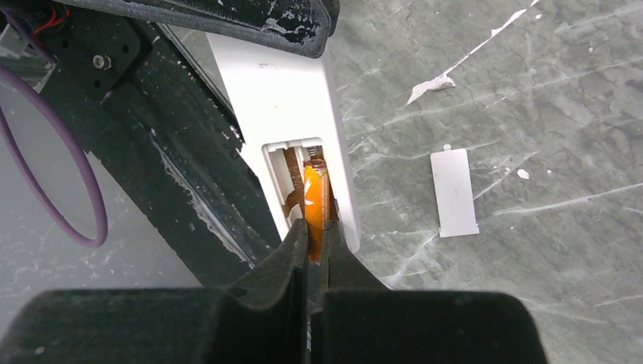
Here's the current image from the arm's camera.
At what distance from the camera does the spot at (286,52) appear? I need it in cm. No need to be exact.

11

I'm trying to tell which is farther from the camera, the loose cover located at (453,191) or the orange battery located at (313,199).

loose cover

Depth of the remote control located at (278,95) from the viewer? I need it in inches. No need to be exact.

5

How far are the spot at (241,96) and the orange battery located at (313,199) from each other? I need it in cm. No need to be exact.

5

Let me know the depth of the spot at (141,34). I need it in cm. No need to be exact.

27

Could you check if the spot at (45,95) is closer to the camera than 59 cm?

Yes.

